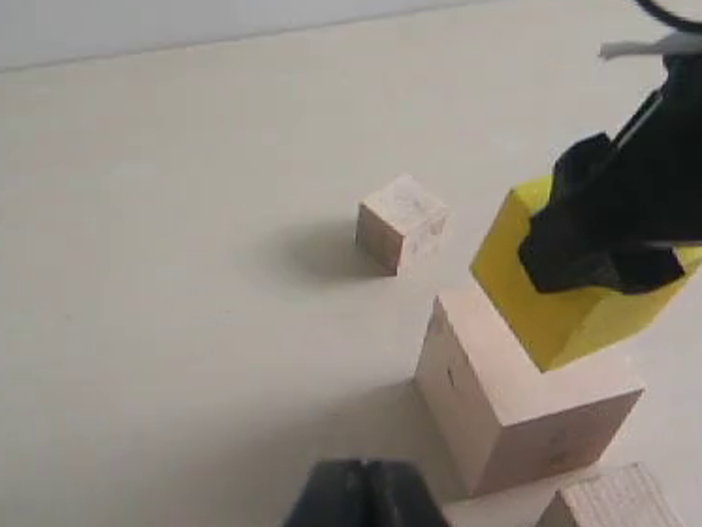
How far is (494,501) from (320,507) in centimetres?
40.4

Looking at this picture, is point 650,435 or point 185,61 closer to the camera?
point 650,435

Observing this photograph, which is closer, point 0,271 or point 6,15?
point 0,271

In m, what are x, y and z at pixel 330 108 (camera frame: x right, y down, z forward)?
(-0.015, -0.113, 0.679)

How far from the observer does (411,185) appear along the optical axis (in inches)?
22.81

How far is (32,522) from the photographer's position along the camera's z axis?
17.96 inches

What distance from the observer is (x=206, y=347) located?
53.2cm

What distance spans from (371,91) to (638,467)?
363 mm

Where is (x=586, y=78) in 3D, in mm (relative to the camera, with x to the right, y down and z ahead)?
(185, -145, 730)

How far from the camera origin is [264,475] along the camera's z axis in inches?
19.00

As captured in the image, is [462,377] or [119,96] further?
[119,96]

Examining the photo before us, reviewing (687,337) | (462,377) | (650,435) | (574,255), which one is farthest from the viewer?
(687,337)

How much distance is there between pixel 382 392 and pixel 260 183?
0.180 m

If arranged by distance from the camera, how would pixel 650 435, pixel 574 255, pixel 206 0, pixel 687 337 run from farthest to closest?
pixel 206 0 > pixel 687 337 > pixel 650 435 > pixel 574 255

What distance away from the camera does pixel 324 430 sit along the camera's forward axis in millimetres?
503

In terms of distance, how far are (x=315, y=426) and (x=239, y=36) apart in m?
0.349

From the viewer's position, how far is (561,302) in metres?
0.372

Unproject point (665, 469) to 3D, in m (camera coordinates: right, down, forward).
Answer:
(0.172, 0.113, 0.505)

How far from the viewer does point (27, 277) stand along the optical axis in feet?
1.814

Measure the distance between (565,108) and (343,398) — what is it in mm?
316

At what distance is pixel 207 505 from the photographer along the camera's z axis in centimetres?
46.9

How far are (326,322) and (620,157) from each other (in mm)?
268

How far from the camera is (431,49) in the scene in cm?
73.6
